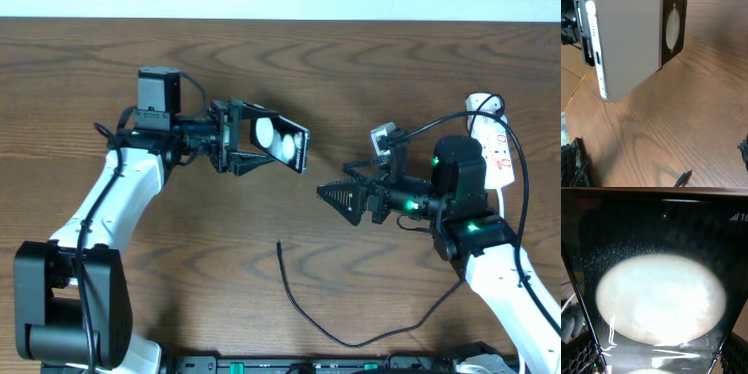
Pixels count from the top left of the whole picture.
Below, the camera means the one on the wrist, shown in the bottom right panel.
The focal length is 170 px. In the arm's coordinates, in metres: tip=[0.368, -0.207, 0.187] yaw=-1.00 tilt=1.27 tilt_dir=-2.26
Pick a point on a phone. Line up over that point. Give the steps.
Phone: pixel (664, 286)
Spot straight below the gripper: (658, 340)
Offset right in the picture ≈ 0.024 m
Offset up in the picture ≈ 0.025 m
Picture right, in the arm's axes = (cos(yaw), sin(yaw)) = (cos(-1.00), sin(-1.00)) = (0.540, -0.841)
Picture up, in the arm's axes = (-sin(yaw), cos(yaw)) = (0.841, 0.540)
Move = offset right × picture right + offset up × picture up = 0.024 × (0.540, -0.841) + 0.025 × (0.841, 0.540) = (0.034, -0.007) m
New position = tip + move = (0.368, -0.207) + (0.034, -0.007) = (0.402, -0.214) m
Distance to move = √(0.034² + (-0.007)²) = 0.035 m
Lined up to begin with (within 0.02 m)? 0.035 ≥ 0.02, so no
